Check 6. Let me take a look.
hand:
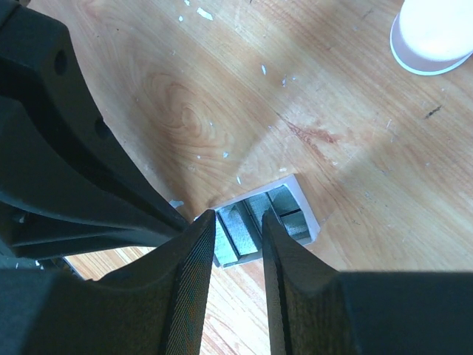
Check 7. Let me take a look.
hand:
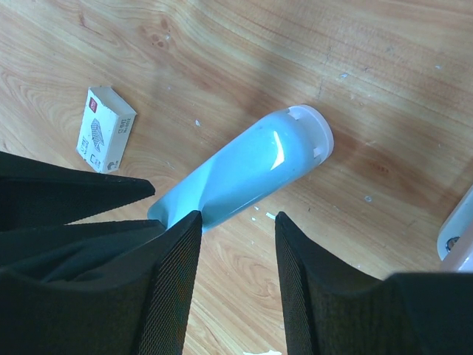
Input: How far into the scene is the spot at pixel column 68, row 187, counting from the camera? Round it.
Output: Approximately 6 inches.
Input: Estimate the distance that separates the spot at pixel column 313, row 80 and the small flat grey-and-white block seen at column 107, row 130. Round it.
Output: About 6 inches.
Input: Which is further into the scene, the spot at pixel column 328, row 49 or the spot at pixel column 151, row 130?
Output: The spot at pixel column 151, row 130, I'd say.
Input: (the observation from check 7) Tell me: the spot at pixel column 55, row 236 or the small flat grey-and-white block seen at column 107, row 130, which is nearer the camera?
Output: The spot at pixel column 55, row 236 is closer to the camera.
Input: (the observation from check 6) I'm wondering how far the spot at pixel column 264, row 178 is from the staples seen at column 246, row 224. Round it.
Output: It's about 1 inch.
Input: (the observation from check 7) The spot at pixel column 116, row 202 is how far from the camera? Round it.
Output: It's about 7 inches away.
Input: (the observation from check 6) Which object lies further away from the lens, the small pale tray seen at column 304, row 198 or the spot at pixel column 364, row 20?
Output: The small pale tray seen at column 304, row 198 is further away.
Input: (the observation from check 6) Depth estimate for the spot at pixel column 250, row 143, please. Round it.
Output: 6 inches from the camera.
